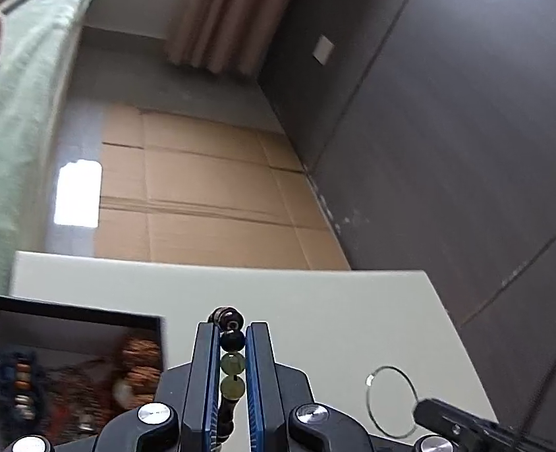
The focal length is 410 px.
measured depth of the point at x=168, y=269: 13.0 inches
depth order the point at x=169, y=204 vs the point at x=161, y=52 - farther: the point at x=161, y=52
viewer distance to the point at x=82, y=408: 8.0 inches
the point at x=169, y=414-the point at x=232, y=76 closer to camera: the point at x=169, y=414
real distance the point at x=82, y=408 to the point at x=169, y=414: 6.6 inches
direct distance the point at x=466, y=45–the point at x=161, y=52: 50.2 inches
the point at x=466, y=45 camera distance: 32.3 inches
